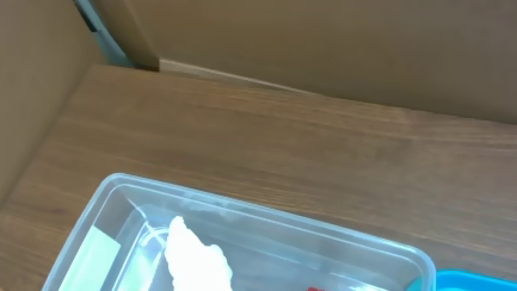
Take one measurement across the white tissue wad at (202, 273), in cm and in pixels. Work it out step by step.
Real size ~ 6.4 cm
Edge pixels: (169, 271), (231, 275)
Size in the image = sqrt((231 - 169)**2 + (275 - 271)**2) = 62 px
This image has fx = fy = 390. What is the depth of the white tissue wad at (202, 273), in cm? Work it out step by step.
Depth = focal length * real size / size in the image = 390 * 6.4 / 62 = 40.3 cm
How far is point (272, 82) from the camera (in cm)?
57.6
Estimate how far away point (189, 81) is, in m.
0.596
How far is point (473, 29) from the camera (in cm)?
36.8
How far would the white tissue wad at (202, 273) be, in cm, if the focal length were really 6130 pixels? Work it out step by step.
Depth = focal length * real size / size in the image = 6130 * 6.4 / 62 = 632.8 cm
